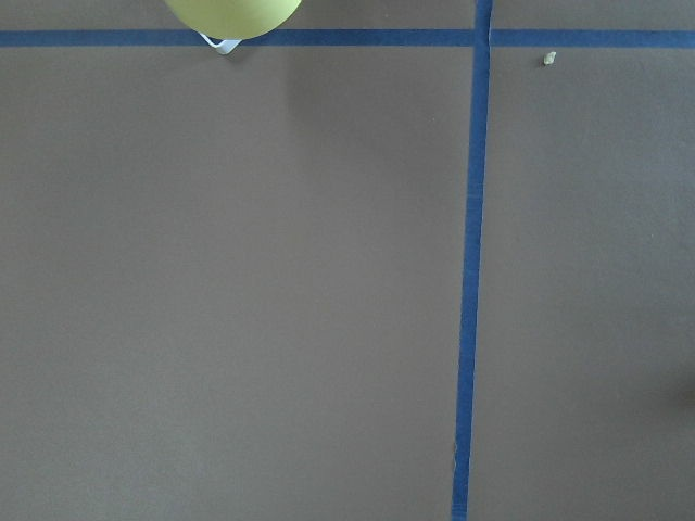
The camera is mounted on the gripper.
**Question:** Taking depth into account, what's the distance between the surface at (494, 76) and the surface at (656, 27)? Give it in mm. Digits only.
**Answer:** 95

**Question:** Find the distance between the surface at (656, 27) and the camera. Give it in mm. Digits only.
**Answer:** 290

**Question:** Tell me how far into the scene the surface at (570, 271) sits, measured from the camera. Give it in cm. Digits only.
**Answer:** 31

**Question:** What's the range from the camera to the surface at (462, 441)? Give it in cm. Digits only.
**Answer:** 32

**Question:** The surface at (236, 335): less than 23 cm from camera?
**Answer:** no

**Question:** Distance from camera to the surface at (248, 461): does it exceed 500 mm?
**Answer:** no

